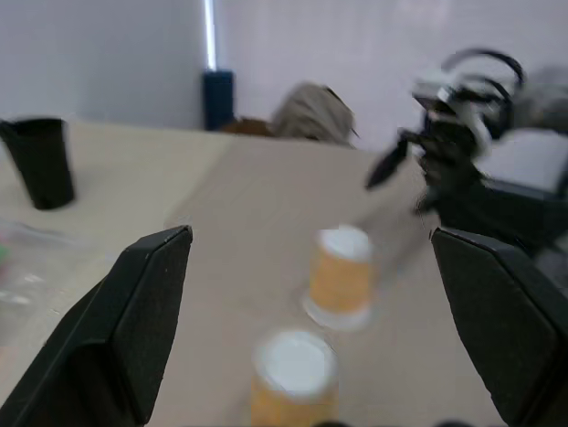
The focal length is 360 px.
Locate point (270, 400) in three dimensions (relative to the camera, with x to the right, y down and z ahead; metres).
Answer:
(-0.008, 0.111, 0.213)

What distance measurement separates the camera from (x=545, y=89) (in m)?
0.403

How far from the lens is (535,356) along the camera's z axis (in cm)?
6.3

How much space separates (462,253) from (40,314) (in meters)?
0.389

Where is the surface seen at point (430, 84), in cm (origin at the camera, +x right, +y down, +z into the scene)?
(14.1, -12.4, 34.6)

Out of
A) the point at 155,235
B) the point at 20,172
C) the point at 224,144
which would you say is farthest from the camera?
the point at 224,144

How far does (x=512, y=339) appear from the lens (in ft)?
0.224

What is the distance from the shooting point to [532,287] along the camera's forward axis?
0.066 m

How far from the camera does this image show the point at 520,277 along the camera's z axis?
0.225 feet

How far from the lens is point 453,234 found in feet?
0.302

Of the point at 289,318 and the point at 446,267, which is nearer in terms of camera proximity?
the point at 446,267

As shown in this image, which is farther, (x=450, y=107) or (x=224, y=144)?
(x=224, y=144)

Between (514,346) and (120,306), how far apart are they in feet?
0.239

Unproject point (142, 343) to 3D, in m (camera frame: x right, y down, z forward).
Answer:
(-0.026, 0.024, 0.066)

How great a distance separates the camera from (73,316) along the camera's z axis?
2.41 inches

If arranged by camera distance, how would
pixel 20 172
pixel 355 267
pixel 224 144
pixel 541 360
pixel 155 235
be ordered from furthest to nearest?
pixel 224 144 > pixel 20 172 > pixel 355 267 > pixel 155 235 > pixel 541 360

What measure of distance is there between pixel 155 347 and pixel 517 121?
0.459 meters

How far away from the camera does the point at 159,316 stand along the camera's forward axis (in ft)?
0.243

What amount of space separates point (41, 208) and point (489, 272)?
1.875ft

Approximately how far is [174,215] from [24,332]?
0.227 metres

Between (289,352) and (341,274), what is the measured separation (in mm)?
114

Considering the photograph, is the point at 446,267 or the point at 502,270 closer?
the point at 502,270

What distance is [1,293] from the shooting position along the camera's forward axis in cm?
35.3
